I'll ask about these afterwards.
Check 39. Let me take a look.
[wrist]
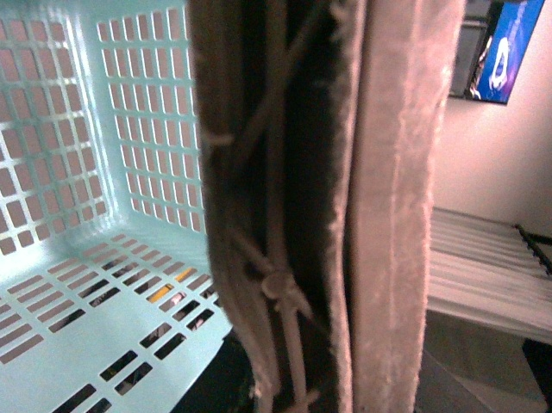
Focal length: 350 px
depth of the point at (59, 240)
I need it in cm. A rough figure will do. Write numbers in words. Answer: thirty-one centimetres
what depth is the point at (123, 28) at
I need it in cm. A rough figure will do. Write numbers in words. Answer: twenty-seven centimetres
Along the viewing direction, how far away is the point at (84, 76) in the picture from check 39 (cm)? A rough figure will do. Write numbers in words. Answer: twenty-nine centimetres
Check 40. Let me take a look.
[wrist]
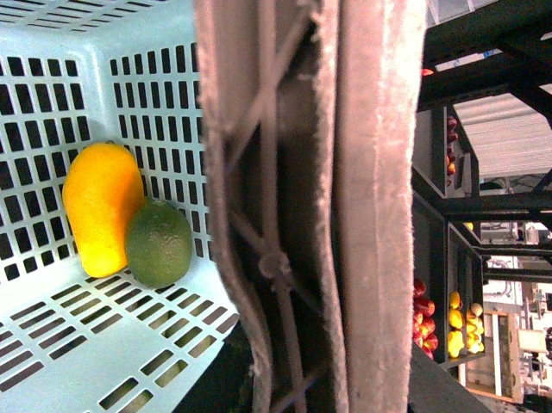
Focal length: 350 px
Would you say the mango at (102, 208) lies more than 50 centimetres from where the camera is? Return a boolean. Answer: false
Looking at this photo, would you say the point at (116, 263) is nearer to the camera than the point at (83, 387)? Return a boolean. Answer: false
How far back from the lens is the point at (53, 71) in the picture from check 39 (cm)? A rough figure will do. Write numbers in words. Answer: twenty-seven centimetres
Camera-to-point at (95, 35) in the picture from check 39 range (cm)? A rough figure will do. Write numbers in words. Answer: twenty-seven centimetres
